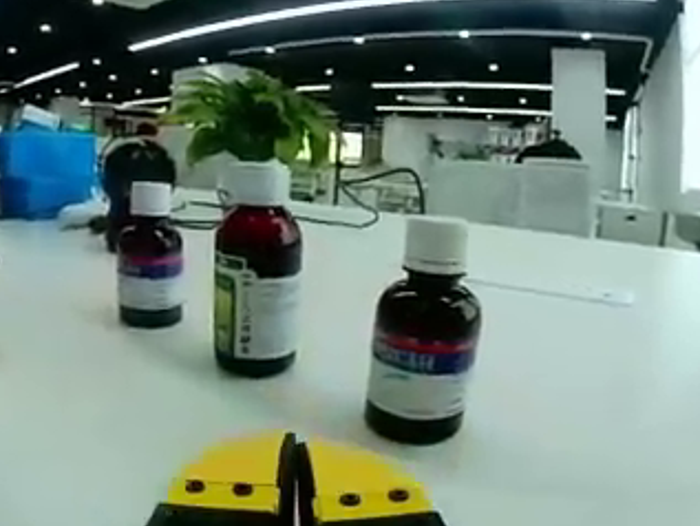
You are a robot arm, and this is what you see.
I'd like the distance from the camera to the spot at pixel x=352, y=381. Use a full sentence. The camera is separated from the spot at pixel x=352, y=381 by 26.4 centimeters.
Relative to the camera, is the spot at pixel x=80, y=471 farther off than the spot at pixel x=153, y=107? no
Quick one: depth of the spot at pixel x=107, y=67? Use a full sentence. The camera sees the spot at pixel x=107, y=67 at a depth of 500.5 centimeters.
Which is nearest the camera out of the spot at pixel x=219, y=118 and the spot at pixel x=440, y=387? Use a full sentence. Between the spot at pixel x=219, y=118 and the spot at pixel x=440, y=387, the lens is nearest to the spot at pixel x=440, y=387.
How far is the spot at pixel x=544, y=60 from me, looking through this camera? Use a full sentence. The camera is separated from the spot at pixel x=544, y=60 by 490.7 centimeters.
